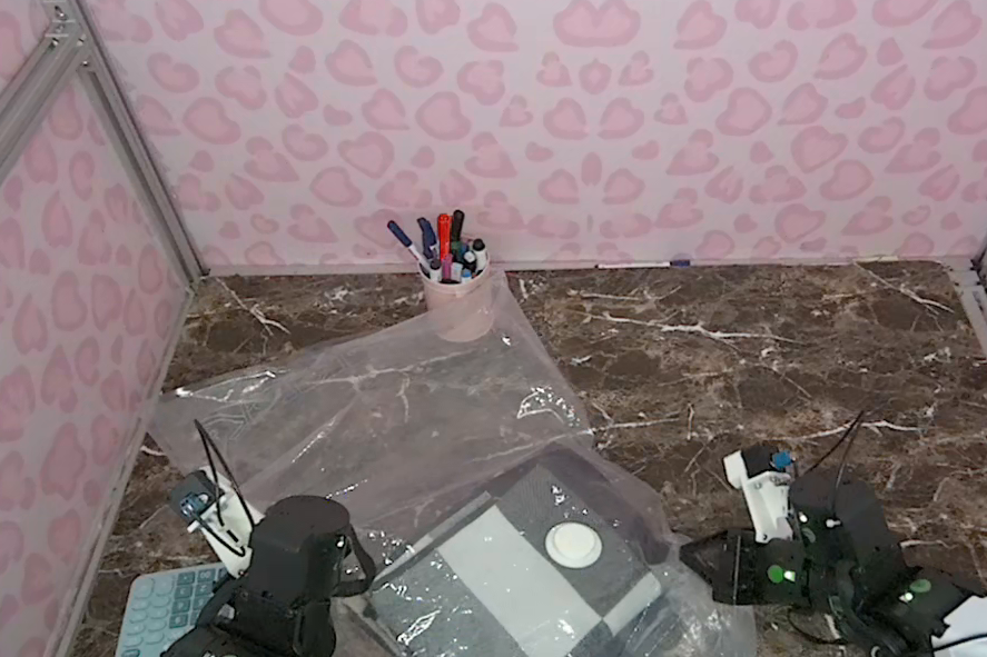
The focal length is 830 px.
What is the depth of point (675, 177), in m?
1.155
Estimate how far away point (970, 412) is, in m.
1.072
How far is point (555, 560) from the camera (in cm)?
80.1
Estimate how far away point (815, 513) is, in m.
0.662
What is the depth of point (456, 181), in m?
1.159
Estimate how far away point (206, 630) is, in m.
0.570
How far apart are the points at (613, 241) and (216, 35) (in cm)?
59.4
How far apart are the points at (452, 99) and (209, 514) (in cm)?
61.8
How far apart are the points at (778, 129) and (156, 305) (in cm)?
90.0
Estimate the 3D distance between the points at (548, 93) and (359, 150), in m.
0.266
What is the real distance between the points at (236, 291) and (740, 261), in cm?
74.6
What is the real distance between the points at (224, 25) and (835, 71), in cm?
74.1
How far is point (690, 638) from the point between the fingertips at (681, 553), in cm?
8.5
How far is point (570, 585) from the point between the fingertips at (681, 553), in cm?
12.1
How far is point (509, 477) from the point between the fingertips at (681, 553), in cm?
19.3
